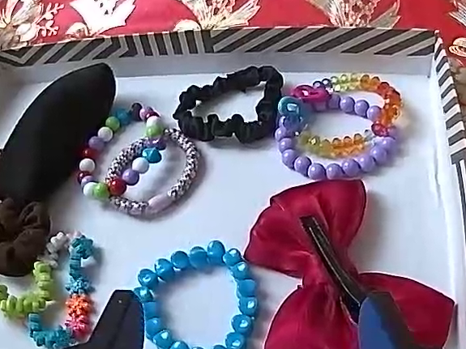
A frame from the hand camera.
Question: A person stands in front of the camera, facing it. Which of their hands, right or left, is farther from the red bow?
A: left
B: right
Answer: B

Question: Right or left: which direction should I push the tray at (421, 210) to widen its gap from the photo's centre line?
A: right
B: left
Answer: A

Question: Trimming one side off the image so that the part of the tray at (421, 210) is cut out, which side goes, the right or left?
A: right
B: left
Answer: A

Question: In a horizontally flipped copy of this photo, is the red bow to the right or left of the black scrunchie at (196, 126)?
A: left
B: right
Answer: A

